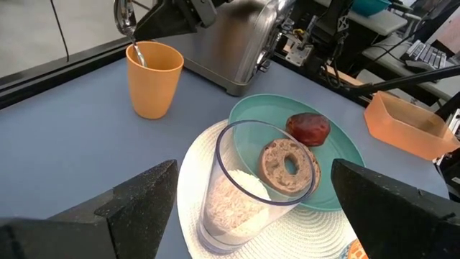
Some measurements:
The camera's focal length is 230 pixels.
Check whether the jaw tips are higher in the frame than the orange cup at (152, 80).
No

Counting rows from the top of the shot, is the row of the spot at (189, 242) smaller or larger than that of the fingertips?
Larger

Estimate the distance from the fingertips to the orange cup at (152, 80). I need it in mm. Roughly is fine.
263 mm

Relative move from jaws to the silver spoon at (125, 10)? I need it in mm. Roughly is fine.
Left: 145 mm, up: 100 mm and forward: 227 mm

